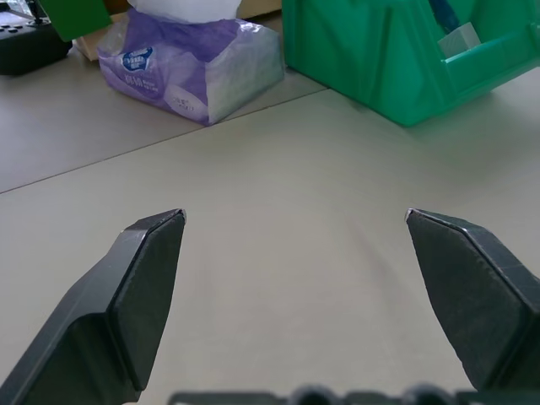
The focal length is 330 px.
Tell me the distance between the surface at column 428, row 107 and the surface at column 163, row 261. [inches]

About 7.8 inches

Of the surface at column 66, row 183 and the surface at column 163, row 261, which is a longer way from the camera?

The surface at column 66, row 183

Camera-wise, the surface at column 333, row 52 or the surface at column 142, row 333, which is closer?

The surface at column 142, row 333

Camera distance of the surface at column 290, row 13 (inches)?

About 10.5 inches

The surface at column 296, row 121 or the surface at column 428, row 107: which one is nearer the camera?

The surface at column 428, row 107

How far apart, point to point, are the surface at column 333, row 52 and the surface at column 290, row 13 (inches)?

About 2.0 inches

